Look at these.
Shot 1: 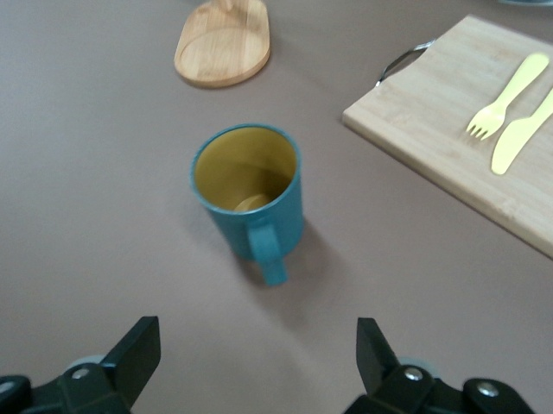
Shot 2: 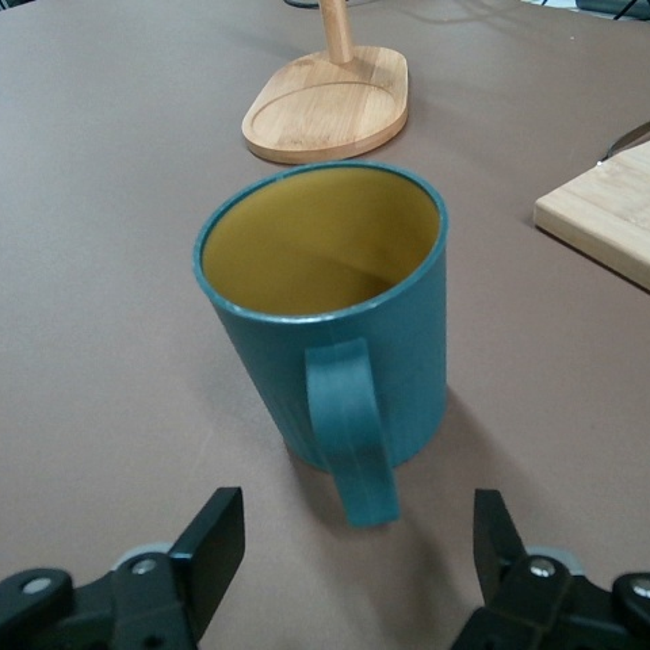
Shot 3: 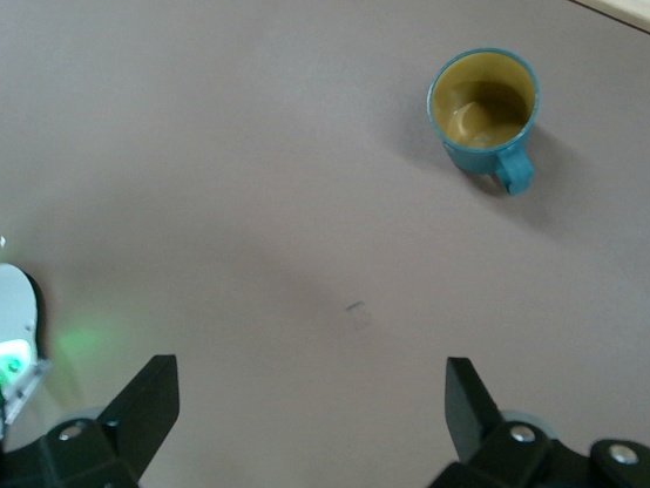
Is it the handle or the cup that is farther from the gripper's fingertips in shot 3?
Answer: cup
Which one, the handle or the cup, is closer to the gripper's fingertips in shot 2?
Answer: handle
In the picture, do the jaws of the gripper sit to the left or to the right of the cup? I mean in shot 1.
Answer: right
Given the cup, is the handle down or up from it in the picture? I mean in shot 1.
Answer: down
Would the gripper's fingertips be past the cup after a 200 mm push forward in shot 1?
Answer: yes
